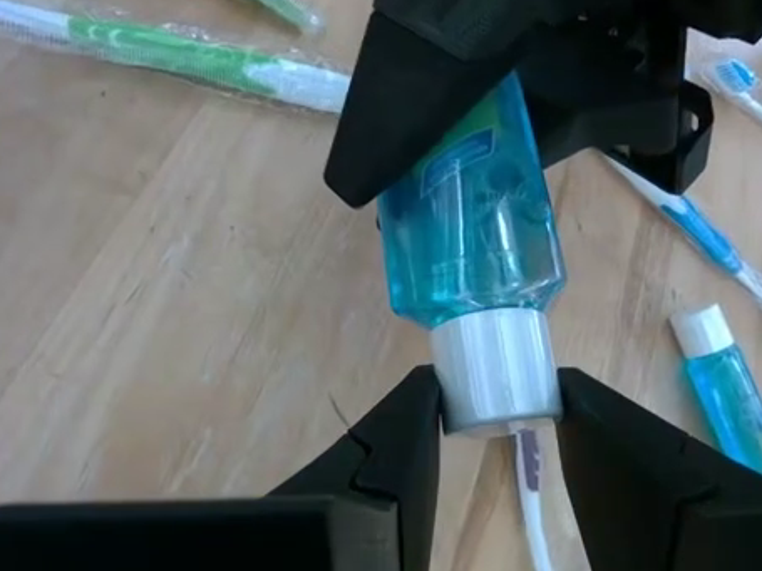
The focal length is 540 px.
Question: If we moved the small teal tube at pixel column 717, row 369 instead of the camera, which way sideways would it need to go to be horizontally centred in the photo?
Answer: left

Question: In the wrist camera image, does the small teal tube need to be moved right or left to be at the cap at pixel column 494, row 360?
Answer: left

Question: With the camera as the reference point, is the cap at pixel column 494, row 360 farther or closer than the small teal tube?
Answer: closer

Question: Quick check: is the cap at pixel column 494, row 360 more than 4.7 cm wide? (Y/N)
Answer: N

